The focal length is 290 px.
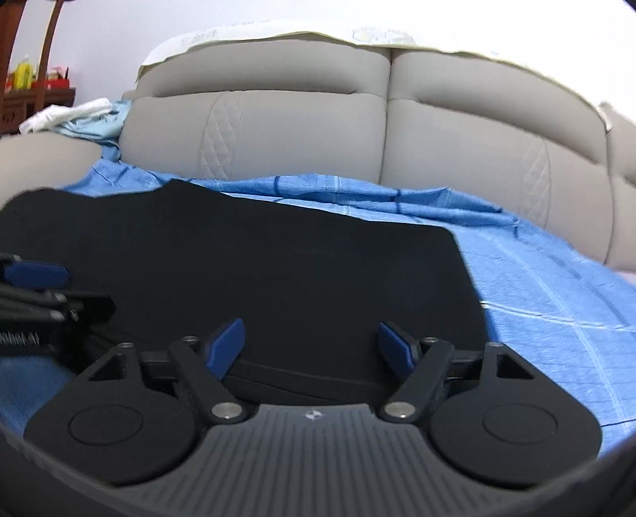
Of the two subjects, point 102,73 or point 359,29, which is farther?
point 102,73

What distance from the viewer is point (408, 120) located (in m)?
0.543

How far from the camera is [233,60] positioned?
57.1cm

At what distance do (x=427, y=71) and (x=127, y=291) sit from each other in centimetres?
66.8

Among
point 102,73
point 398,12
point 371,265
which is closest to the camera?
point 371,265

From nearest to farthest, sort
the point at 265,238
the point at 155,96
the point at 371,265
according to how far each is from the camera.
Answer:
1. the point at 371,265
2. the point at 265,238
3. the point at 155,96

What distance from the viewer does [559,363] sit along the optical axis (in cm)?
14.0

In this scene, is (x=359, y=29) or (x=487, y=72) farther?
(x=359, y=29)

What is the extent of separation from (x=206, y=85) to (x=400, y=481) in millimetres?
766

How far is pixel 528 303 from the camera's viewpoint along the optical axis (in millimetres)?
201

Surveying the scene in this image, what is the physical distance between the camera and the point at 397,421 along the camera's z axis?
5.3 centimetres

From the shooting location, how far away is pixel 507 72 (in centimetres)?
48.0

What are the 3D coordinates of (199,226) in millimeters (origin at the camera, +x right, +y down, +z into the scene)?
(-93, -21, 227)

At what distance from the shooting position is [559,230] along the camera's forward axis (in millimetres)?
473

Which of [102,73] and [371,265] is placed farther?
[102,73]

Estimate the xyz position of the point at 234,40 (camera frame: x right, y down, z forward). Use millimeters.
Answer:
(-194, -514, 564)

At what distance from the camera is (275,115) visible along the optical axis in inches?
21.75

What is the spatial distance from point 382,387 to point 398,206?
16.13 inches

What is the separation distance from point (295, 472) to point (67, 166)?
2.440ft

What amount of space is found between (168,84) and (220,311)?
733 mm

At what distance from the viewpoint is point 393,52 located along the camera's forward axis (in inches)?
22.12

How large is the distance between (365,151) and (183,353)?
0.540m
